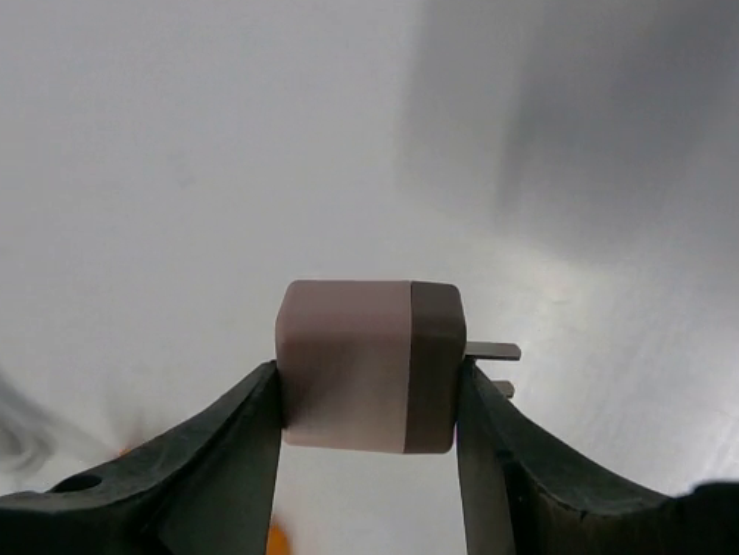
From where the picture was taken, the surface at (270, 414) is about 13 cm away.
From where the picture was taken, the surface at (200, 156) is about 29 cm away.
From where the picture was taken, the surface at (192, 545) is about 8 cm away.
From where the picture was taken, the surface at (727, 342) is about 19 cm away.
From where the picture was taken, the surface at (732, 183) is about 17 cm away.
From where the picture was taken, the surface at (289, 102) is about 25 cm away.
